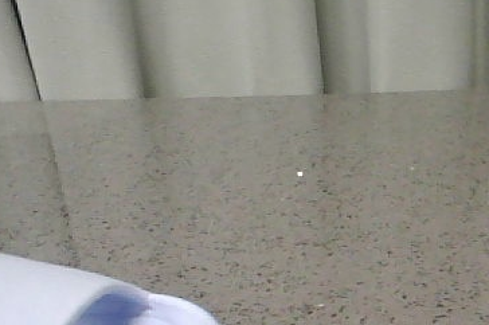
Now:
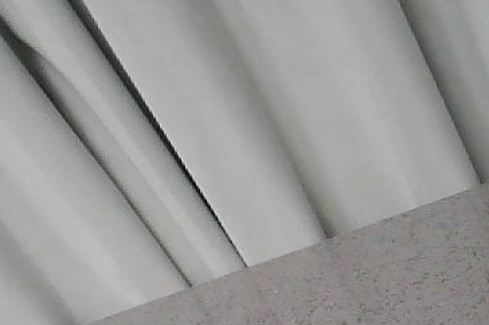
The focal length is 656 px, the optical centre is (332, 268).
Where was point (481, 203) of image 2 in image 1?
[318, 105]
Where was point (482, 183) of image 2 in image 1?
[326, 93]
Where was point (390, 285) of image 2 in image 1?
[196, 139]
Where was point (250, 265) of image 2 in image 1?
[45, 99]
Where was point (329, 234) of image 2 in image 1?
[149, 95]
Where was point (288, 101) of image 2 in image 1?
out of view
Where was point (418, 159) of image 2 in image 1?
[269, 40]
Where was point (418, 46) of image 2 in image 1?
out of view
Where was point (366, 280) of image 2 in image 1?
[171, 132]
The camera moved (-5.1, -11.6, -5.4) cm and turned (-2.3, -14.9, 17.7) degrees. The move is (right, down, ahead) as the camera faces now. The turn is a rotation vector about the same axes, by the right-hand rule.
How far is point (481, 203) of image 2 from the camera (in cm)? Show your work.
Same point in image 1: (318, 105)
Lens distortion: small
With the camera's turn undone = (318, 105) rotated by (2.3, 14.9, -17.7) degrees = (434, 59)
Disparity in y = 59 − 203 = -144 px
Pixels from centre = 59 − 268 = -209 px
Depth = (focal length × move down − pixels from centre × move ahead) / disparity = (656 × (-11.6) − (-209) × (-5.4)) / (-144) = (-7609.6 − 1128.6) / (-144) = -8738.2 / (-144) = 60.7 cm
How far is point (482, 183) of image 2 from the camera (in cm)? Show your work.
Same point in image 1: (326, 93)
Lens distortion: small
With the camera's turn undone = (326, 93) rotated by (2.3, 14.9, -17.7) degrees = (438, 44)
Disparity in y = 44 − 183 = -139 px
Pixels from centre = 44 − 268 = -224 px
Depth = (focal length × move down − pixels from centre × move ahead) / disparity = (656 × (-11.6) − (-224) × (-5.4)) / (-139) = (-7609.6 − 1209.6) / (-139) = -8819.2 / (-139) = 63.4 cm
